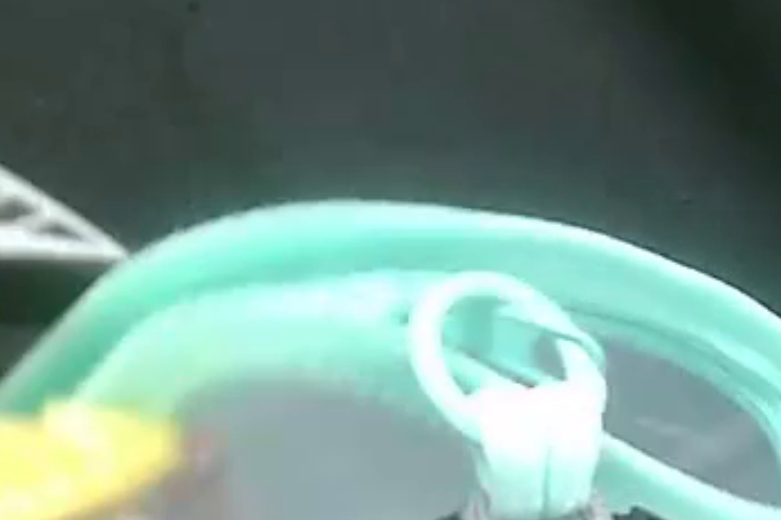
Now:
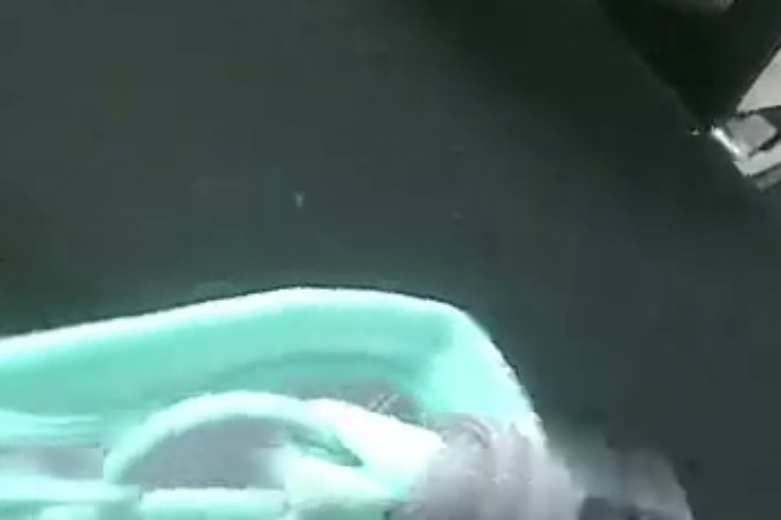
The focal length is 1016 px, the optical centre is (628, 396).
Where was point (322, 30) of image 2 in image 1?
[646, 126]
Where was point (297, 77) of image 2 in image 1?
[618, 164]
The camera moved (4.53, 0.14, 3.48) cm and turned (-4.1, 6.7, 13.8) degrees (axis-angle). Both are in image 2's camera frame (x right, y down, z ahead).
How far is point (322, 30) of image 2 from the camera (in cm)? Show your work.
Same point in image 1: (646, 126)
Lens distortion: small
Corrected for the turn = (646, 126) rotated by (4.1, -6.7, -13.8) degrees = (451, 63)
Parallax in x = 451 - 322 = 129 px
Pixels from centre = 451 - 628 = -177 px
Depth = (focal length * move right - pixels from centre * move ahead) / parallax = (1016 * 4.53 - (-177) * 3.48) / 129 = (4602.48 - (-615.96)) / 129 = 5218.44 / 129 = 40.5 cm
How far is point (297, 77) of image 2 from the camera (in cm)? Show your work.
Same point in image 1: (618, 164)
Lens distortion: small
Corrected for the turn = (618, 164) rotated by (4.1, -6.7, -13.8) degrees = (432, 108)
Parallax in x = 432 - 297 = 135 px
Pixels from centre = 432 - 628 = -196 px
Depth = (focal length * move right - pixels from centre * move ahead) / parallax = (1016 * 4.53 - (-196) * 3.48) / 135 = (4602.48 - (-682.08)) / 135 = 5284.56 / 135 = 39.1 cm
